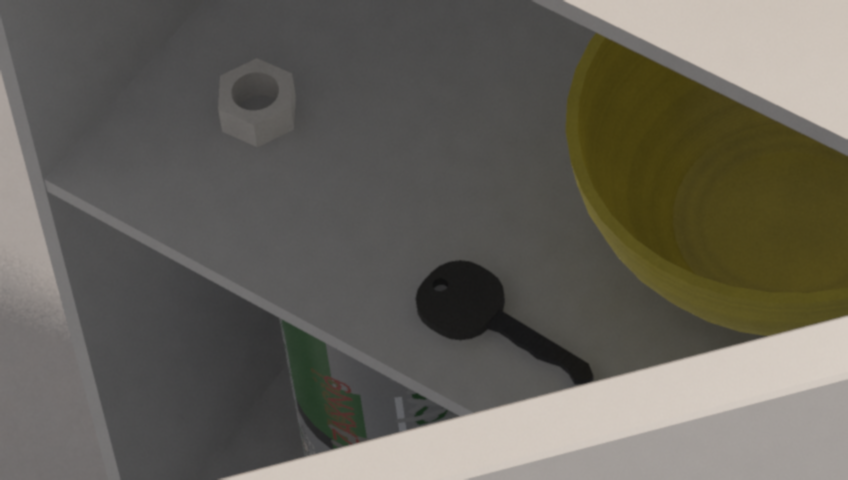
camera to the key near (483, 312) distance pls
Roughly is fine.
The key near (483, 312) appears at a camera distance of 0.98 m.
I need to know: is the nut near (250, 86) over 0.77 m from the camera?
yes
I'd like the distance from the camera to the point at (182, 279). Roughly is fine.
The camera's distance to the point at (182, 279) comes out to 1.11 m.
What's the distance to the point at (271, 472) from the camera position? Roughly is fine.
The distance between the lens and the point at (271, 472) is 0.73 m.
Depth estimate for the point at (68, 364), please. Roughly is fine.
Measured from the camera, the point at (68, 364) is 1.44 m away.
